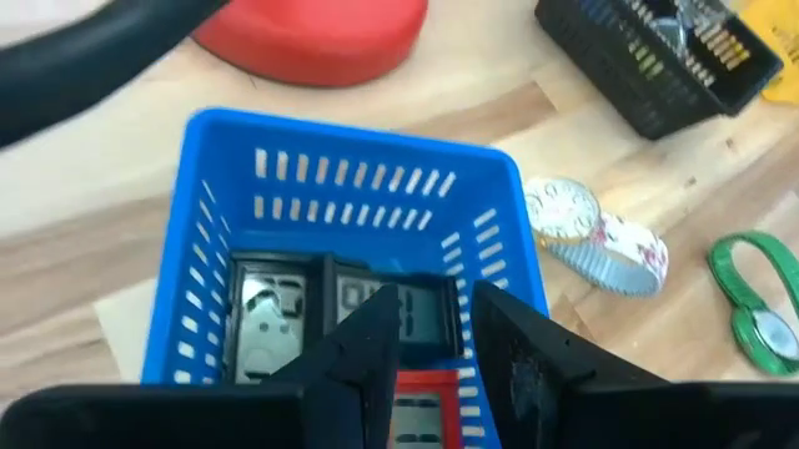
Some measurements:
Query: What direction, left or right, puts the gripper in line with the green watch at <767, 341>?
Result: My answer: right.
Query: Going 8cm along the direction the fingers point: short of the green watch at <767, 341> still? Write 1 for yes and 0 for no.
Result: 1
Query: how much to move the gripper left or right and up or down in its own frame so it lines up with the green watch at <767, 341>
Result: The gripper should go 19.8cm to the right and 8.3cm down.
